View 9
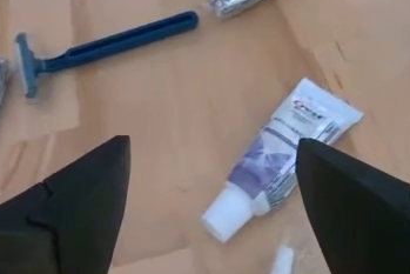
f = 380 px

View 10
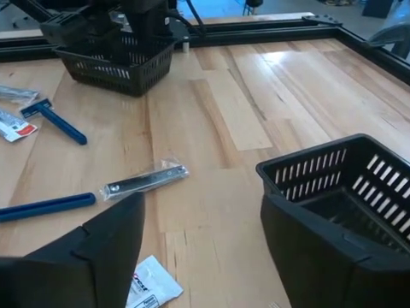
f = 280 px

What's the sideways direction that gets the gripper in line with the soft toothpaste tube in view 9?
Right.
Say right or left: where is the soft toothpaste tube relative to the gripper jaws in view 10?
Left.
